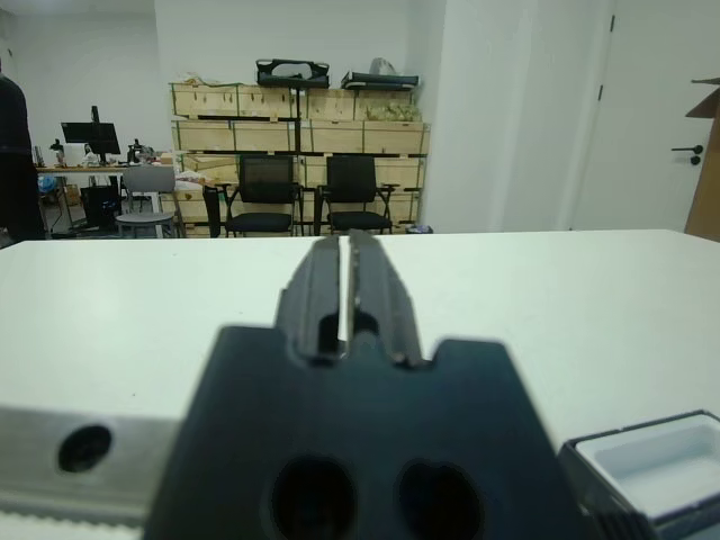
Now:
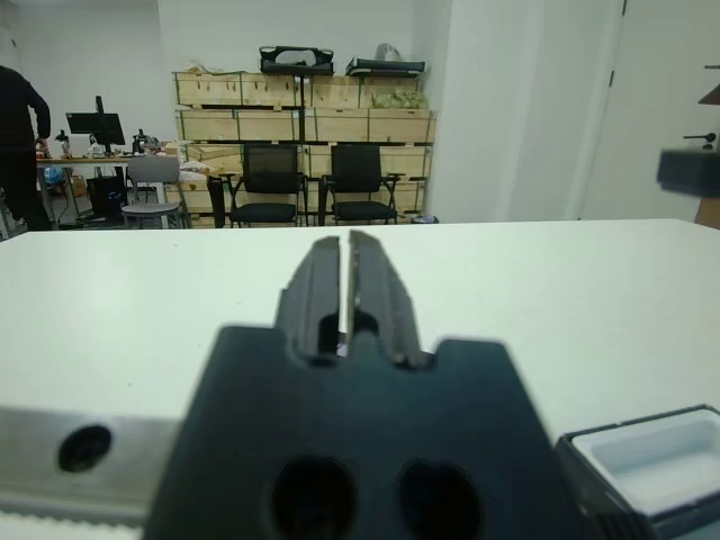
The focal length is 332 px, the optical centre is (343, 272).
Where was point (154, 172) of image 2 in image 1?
[149, 182]
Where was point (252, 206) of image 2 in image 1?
[248, 216]
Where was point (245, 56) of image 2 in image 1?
[242, 69]
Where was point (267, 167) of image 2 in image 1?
[262, 177]
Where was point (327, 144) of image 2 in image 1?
[323, 155]
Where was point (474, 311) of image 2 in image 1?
[472, 318]
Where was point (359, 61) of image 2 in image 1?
[354, 74]
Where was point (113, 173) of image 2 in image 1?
[107, 183]
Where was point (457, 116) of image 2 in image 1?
[450, 128]
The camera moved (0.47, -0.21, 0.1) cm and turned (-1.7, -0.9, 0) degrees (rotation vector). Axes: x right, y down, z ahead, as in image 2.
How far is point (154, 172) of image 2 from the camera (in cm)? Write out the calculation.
Match in image 1: (149, 182)
Lens distortion: small
Without the rotation = (149, 182) rotated by (1.7, 0.9, 0) degrees = (154, 172)
Parallax in x = 154 - 154 = 0 px, too small to triangulate
Depth by eye ≈ 241.3 cm
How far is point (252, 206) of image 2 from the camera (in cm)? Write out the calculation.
Match in image 1: (248, 216)
Lens distortion: small
Without the rotation = (248, 216) rotated by (1.7, 0.9, 0) degrees = (253, 206)
Parallax in x = 253 - 252 = 1 px, too small to triangulate
Depth by eye ≈ 243.4 cm
